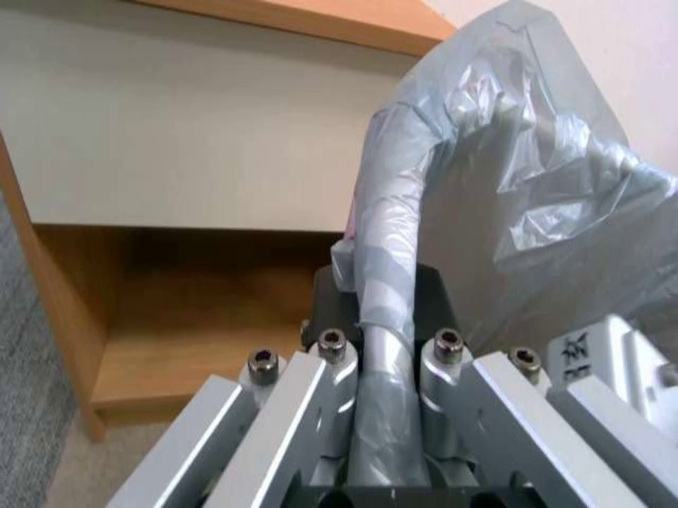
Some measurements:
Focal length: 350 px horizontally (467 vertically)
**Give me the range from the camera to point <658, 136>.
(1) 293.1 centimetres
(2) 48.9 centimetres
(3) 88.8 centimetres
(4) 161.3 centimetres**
(3) 88.8 centimetres

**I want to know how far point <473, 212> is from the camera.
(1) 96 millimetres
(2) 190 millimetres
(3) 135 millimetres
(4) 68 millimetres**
(3) 135 millimetres

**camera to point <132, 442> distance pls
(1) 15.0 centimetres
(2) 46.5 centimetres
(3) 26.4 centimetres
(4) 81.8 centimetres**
(2) 46.5 centimetres

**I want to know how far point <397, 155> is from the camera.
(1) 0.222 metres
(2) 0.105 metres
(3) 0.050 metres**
(2) 0.105 metres

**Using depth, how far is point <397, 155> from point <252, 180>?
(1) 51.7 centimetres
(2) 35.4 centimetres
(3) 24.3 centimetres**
(3) 24.3 centimetres

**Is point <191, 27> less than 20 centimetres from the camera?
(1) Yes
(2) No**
(2) No

